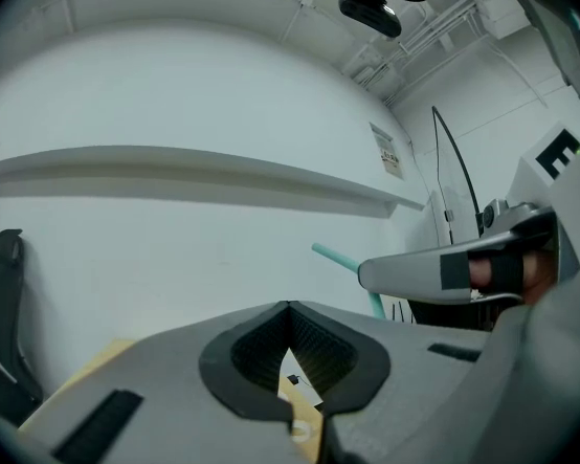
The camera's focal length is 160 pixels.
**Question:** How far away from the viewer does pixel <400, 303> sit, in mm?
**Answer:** 1203

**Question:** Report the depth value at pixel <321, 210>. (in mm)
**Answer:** 964

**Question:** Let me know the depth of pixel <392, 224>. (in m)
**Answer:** 1.32

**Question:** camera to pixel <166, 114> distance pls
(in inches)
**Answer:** 18

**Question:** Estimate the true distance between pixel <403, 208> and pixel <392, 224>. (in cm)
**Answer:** 21

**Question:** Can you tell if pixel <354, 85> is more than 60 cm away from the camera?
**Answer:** yes

